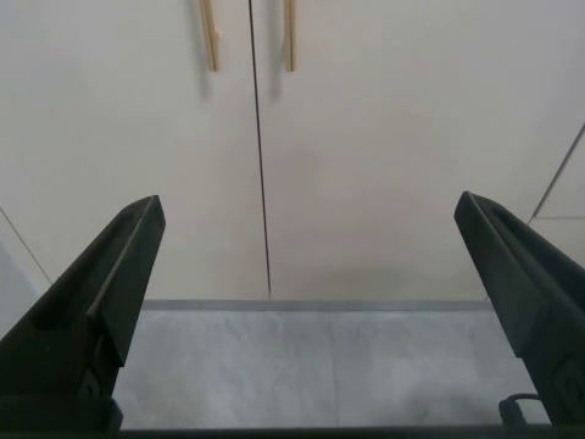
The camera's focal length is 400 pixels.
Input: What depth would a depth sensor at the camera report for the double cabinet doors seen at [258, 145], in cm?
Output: The depth is 48.4 cm.
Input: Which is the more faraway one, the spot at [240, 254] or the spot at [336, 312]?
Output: Looks like the spot at [336, 312].
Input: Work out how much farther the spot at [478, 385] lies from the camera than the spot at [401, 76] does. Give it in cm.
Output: 28.0 cm, approximately.
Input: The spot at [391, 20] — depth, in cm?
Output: 38.6 cm or so.
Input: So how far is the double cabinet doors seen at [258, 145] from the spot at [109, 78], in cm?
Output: I get 17.9 cm.
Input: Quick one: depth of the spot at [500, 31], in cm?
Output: Roughly 39.8 cm.
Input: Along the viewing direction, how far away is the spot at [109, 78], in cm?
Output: Somewhere near 42.3 cm.
